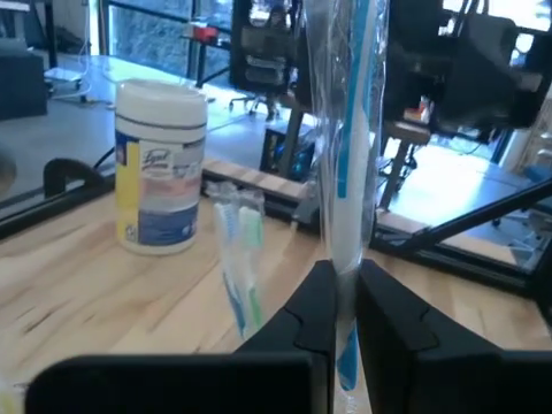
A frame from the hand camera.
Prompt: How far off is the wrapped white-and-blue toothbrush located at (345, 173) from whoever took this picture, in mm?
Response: 101

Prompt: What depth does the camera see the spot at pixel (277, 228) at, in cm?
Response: 65.0

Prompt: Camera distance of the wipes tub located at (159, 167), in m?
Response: 0.466

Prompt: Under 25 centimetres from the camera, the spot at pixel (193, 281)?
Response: no

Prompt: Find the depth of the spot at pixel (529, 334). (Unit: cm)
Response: 49.4

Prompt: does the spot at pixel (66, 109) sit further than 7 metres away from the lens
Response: no

